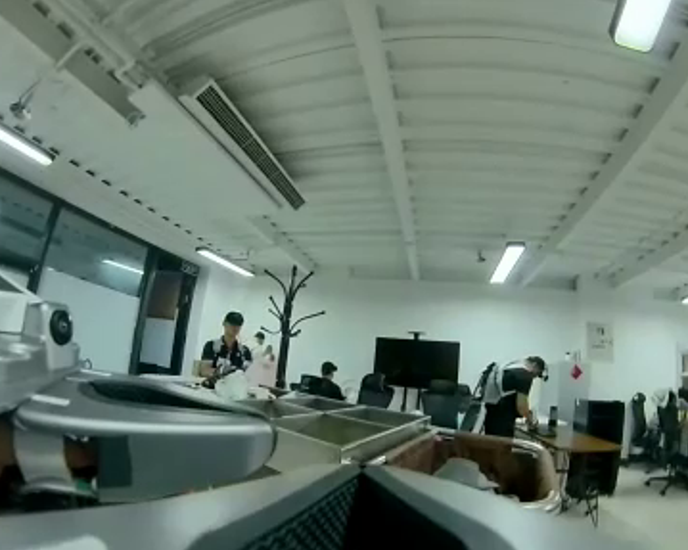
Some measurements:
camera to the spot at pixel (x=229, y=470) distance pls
Around 10 cm.

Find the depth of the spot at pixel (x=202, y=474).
9 cm, roughly.

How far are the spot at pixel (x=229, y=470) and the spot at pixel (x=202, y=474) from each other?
roughly 1 cm

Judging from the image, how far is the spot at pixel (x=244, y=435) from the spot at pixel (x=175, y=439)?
roughly 3 cm

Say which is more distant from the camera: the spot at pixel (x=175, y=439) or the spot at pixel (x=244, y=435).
The spot at pixel (x=244, y=435) is further.

